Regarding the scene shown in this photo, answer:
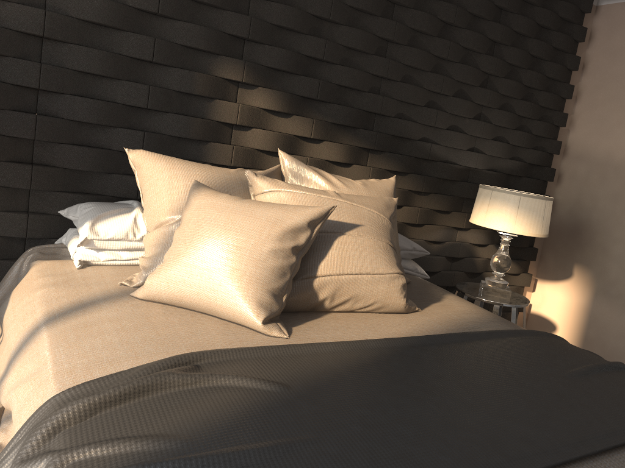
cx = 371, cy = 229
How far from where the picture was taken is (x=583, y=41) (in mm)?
3763

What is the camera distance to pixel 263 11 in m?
2.53

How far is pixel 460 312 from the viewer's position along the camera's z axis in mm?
2132

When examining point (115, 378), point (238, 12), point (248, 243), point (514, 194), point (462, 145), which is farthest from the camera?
point (462, 145)

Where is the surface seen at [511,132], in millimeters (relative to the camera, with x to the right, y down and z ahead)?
(936, -645, 3596)

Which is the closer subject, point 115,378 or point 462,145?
point 115,378

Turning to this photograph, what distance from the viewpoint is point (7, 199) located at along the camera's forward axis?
2.13 m

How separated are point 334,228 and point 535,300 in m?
2.77

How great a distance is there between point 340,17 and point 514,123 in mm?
1447

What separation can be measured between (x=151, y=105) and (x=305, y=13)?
870 mm

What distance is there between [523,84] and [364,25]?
1.28 m

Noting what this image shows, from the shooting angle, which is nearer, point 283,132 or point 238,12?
point 238,12

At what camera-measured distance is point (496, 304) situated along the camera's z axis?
3.04 meters

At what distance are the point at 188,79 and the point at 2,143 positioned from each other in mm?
765

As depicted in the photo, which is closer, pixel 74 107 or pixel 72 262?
pixel 72 262

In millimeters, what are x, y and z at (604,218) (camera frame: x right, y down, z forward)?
(1618, -71, 3729)

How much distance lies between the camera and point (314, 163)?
282 centimetres

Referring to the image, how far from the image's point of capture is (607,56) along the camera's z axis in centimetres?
379

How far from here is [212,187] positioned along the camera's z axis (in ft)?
6.33

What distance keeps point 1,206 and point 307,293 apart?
1342 millimetres

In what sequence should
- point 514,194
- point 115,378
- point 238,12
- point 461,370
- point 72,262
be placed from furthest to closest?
point 514,194
point 238,12
point 72,262
point 461,370
point 115,378

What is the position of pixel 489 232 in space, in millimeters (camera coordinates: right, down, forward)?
(801, 26, 3657)

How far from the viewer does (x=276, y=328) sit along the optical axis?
154 centimetres
